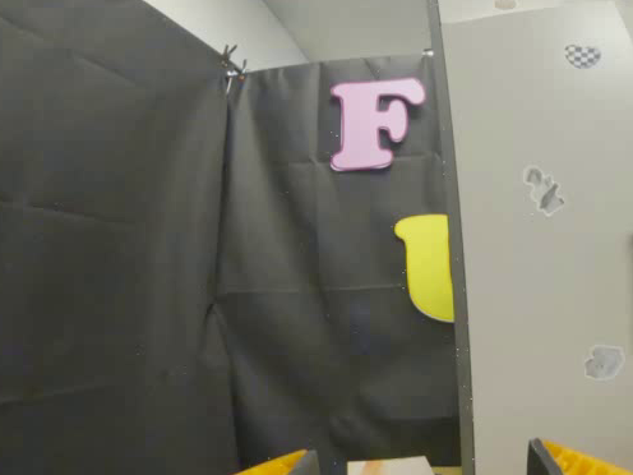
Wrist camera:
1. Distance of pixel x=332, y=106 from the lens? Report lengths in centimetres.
131.7 cm
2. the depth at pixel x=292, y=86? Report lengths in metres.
1.371 m
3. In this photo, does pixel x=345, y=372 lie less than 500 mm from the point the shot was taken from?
no
